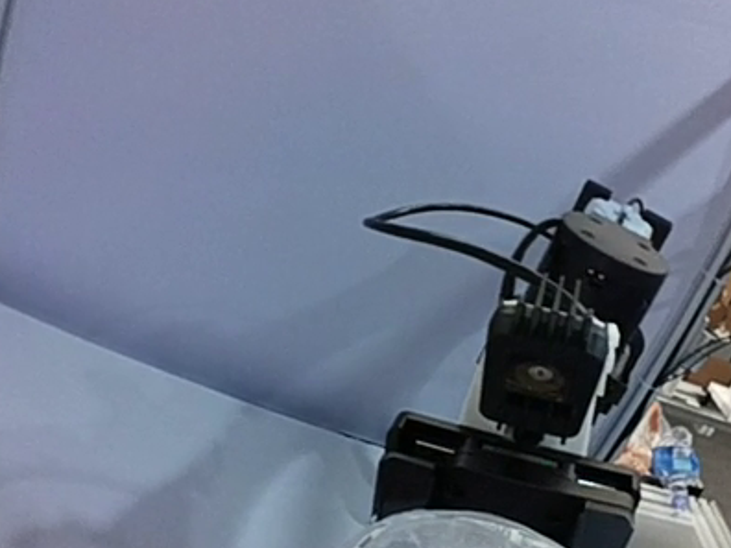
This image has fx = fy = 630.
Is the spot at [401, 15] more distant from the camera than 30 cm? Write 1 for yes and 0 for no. 1
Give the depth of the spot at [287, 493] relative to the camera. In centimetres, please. 70.9 cm
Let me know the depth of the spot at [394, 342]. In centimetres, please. 84.6 cm
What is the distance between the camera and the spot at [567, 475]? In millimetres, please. 214 mm
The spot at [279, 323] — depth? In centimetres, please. 85.1 cm
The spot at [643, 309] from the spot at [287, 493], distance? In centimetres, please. 55.6 cm
